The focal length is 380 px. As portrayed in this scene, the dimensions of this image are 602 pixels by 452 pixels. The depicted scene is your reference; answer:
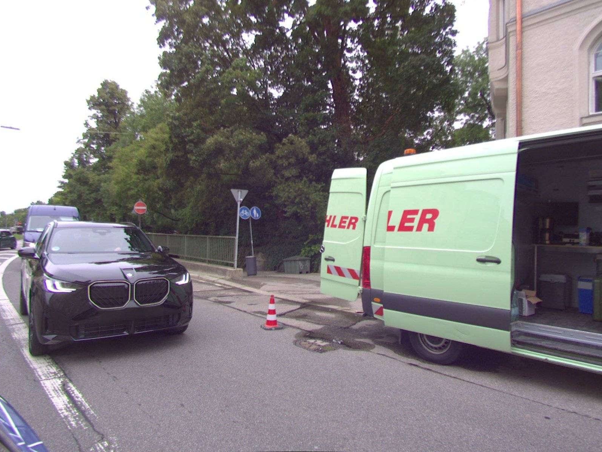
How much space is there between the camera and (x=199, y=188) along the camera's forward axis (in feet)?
83.2

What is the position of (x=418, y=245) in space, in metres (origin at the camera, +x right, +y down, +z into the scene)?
(1.42, 0.23, 4.52)

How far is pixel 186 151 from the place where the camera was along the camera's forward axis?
1753 centimetres

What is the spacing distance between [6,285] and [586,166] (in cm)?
1384

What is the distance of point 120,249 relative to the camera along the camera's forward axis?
6.25m

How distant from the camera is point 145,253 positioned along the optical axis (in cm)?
633

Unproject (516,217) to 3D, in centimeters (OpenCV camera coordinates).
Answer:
(217, -9, 378)

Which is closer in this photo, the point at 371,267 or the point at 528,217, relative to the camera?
the point at 528,217

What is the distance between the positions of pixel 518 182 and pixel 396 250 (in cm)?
154

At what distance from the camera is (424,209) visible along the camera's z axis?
14.9 feet

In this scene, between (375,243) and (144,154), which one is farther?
(144,154)

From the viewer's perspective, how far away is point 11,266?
55.5ft

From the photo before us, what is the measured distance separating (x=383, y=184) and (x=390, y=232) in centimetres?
68

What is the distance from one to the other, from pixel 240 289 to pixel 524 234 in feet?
26.2

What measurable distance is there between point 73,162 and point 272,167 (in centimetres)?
6481

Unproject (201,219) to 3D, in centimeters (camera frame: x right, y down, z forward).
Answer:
(-681, -43, 2570)

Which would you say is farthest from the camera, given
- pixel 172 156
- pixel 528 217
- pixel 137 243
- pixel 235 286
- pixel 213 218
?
pixel 213 218

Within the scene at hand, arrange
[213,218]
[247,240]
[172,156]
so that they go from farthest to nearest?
[213,218]
[247,240]
[172,156]

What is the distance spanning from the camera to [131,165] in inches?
1079

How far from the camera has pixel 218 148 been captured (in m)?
16.5

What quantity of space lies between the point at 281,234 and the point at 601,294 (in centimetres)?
1688

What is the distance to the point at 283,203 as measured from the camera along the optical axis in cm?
1752

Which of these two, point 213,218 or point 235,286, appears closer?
point 235,286
